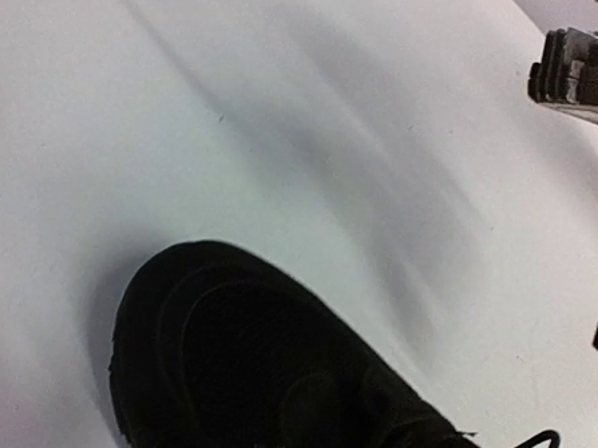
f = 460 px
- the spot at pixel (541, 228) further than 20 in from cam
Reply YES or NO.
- NO
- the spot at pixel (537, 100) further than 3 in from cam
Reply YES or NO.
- YES
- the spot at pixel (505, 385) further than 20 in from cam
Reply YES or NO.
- NO
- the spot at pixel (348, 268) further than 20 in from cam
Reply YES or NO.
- NO
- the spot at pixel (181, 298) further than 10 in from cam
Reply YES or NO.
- NO
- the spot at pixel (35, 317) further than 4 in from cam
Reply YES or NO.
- YES
